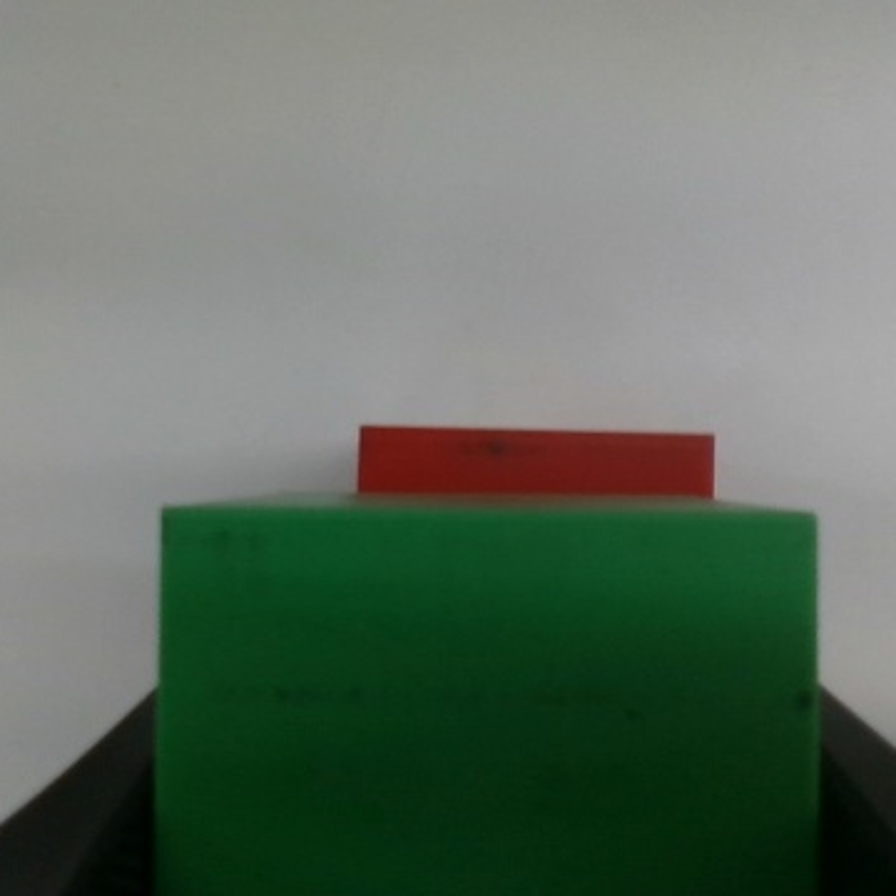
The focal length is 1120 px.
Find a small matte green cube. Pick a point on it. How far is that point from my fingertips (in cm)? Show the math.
Where the fingertips would meet: pixel (495, 757), depth ≈ 11.9 cm
Small matte green cube: pixel (491, 685), depth ≈ 8.3 cm
Ahead = object depth − fingertip depth = 8.3 − 11.9 = -3.6 cm
Right of the fingertips ≈ -0.3 cm
Down from the fingertips ≈ -1.5 cm
Distance = √(ahead² + right² + down²) = √((-3.6)² + (-0.3)² + (-1.5)²) = 3.9 cm
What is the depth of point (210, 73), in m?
0.199
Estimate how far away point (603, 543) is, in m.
0.084
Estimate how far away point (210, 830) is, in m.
0.083
